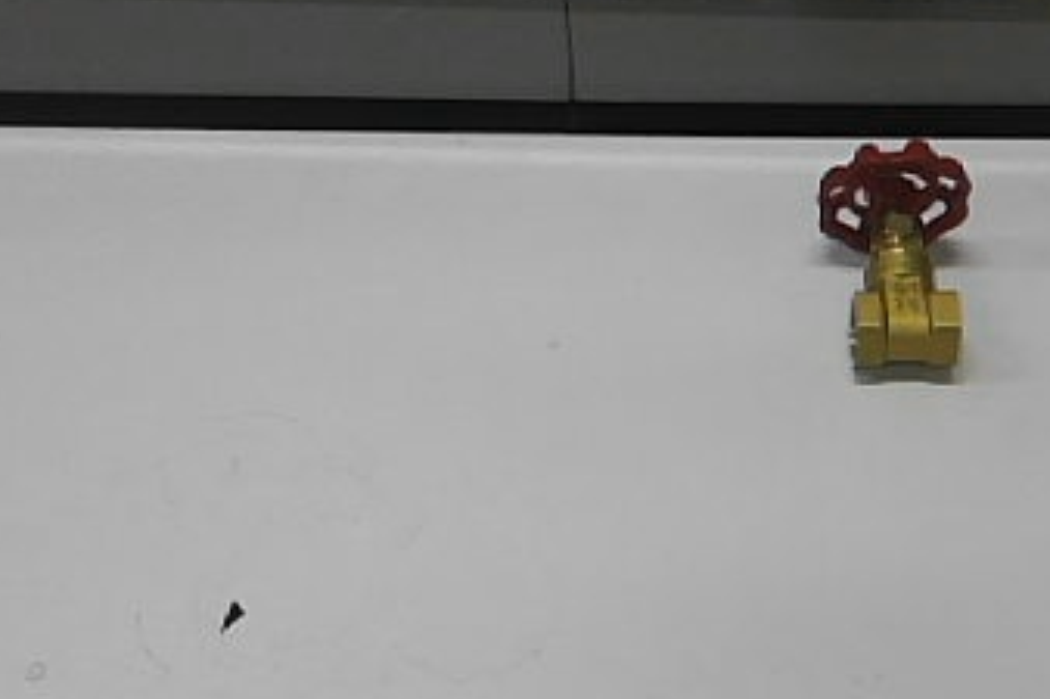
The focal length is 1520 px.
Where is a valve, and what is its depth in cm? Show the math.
Position in the image: (893, 203)
Edge pixels: (887, 378), (896, 151)
Size in pixels = √((896 − 887)² + (378 − 151)²) = 227 px
Actual size ≈ 7.2 cm
Distance = focal length × actual size ÷ size in pixels = 1520 × 7.2 ÷ 227 = 48.2 cm
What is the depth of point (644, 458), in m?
0.465
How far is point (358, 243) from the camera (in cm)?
52.6
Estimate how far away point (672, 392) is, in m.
0.484
